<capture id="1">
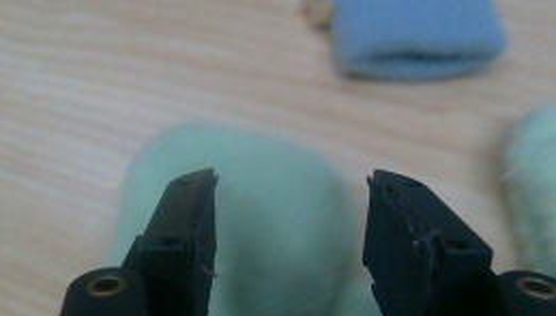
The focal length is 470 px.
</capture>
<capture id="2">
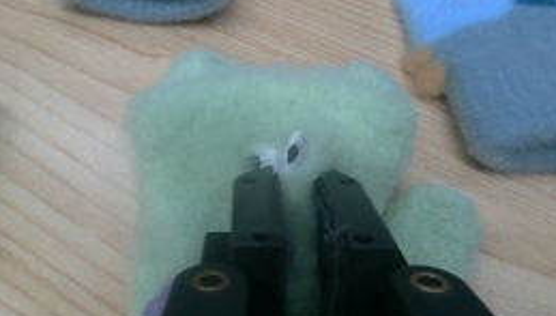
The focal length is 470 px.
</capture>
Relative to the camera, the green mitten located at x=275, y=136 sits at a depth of 88 mm.
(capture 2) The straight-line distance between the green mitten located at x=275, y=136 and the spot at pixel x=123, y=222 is 52 mm.
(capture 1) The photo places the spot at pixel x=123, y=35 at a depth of 188 mm.
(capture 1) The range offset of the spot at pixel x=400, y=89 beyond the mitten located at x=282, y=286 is 47 mm.
